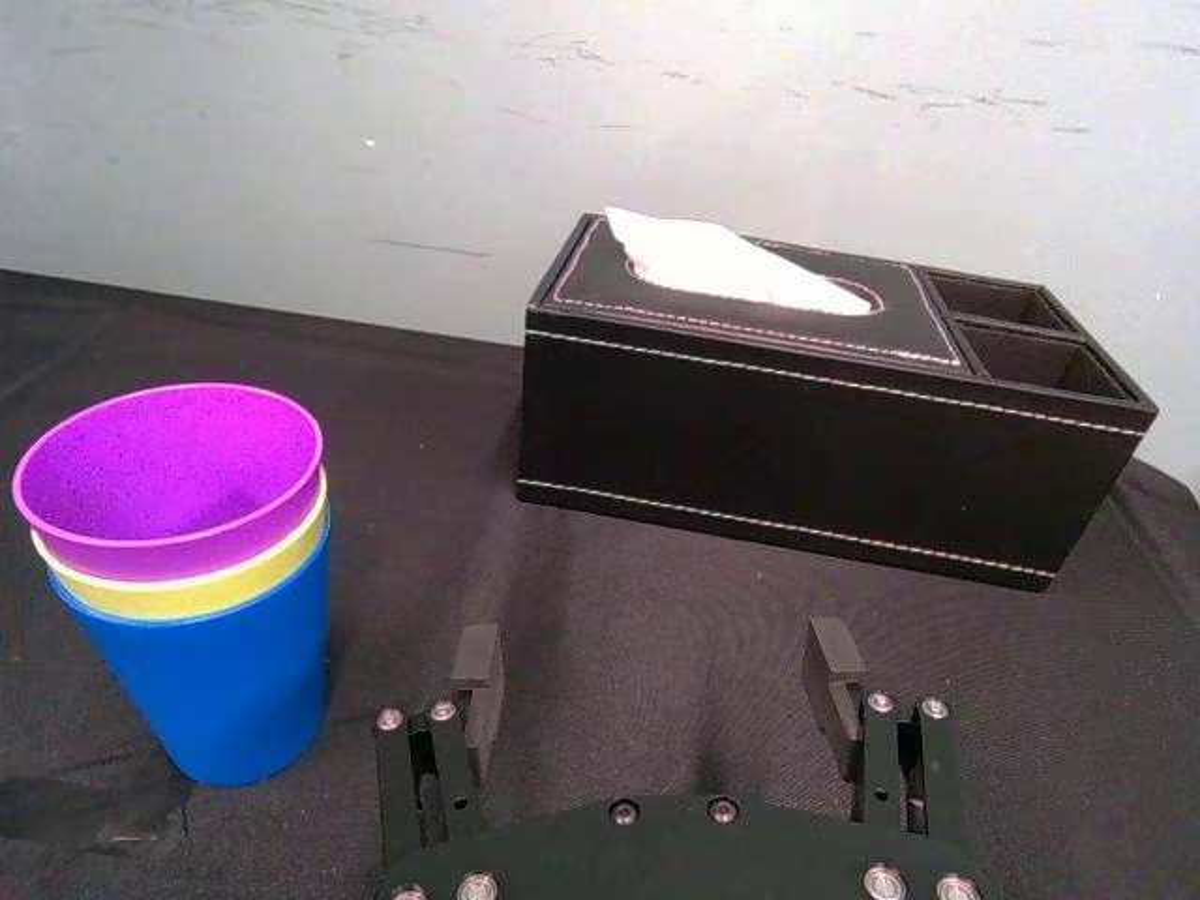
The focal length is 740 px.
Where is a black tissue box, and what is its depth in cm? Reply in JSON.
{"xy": [947, 432], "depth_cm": 28.3}
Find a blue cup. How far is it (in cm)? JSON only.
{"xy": [227, 685], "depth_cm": 18.1}
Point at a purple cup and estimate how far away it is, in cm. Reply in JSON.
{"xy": [177, 479], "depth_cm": 20.1}
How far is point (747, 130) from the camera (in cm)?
60.3
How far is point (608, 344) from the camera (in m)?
0.284
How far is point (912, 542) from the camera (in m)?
0.316
